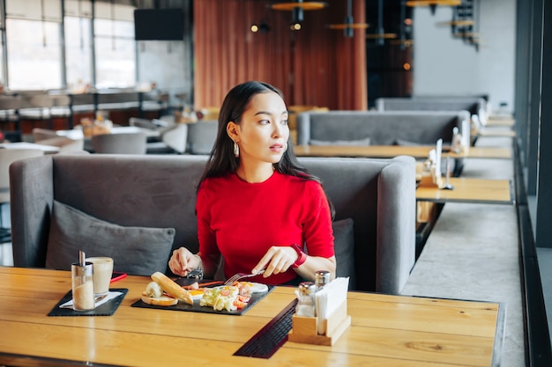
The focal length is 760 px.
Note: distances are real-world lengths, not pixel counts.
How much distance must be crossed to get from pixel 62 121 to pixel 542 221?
10247 mm

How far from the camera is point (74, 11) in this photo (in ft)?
42.3

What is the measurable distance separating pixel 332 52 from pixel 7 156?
10.4 m

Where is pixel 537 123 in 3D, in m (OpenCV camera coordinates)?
(1.84, -0.42, 5.32)

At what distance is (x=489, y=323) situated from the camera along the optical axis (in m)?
1.79

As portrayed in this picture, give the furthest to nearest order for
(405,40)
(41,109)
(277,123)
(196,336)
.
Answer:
(405,40)
(41,109)
(277,123)
(196,336)

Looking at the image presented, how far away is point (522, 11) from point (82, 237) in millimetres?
9176

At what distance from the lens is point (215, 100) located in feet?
46.7

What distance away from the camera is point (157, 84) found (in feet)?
49.0

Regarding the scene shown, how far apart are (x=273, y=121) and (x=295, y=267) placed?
452 mm

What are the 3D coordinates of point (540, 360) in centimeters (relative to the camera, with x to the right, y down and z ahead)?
(84, 56, 240)

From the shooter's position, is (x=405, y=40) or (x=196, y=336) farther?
(x=405, y=40)

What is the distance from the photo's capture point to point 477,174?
6812 mm

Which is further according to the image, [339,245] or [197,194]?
[339,245]

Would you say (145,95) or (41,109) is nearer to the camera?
(41,109)

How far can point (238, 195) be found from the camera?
2.46 meters

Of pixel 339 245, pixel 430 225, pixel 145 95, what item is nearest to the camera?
pixel 339 245

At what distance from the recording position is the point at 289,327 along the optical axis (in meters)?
1.76

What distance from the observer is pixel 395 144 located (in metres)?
8.13

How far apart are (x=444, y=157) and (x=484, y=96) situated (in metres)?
9.24

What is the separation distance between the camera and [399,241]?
3014mm

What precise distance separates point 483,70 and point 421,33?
1.80 m

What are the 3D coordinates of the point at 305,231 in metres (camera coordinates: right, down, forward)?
(0.10, 0.16, 2.47)
